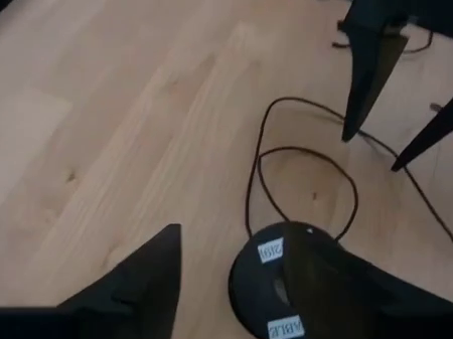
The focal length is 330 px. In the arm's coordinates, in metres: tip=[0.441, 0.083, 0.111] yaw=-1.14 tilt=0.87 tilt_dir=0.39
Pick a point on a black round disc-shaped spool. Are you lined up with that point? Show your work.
Black round disc-shaped spool: pixel (267, 316)
Going straight down, the gripper lands at: (213, 300)
Error right in the image ≈ 0.026 m
Error up in the image ≈ -0.013 m
Image right, in the arm's axes = (cos(yaw), sin(yaw)) = (cos(-1.14), sin(-1.14)) = (0.418, -0.909)
Image up, in the arm's axes = (-sin(yaw), cos(yaw)) = (0.909, 0.418)
Move = error right * image right + error up * image up = 0.026 * (0.418, -0.909) + (-0.013) * (0.909, 0.418) = (-0.001, -0.029) m
New position = tip + move = (0.441, 0.083) + (-0.001, -0.029) = (0.440, 0.054) m
Length of the move = sqrt((-0.001)^2 + (-0.029)^2) = 0.029 m
Lined up (within 0.02 m)? 0.029 >= 0.02, so no
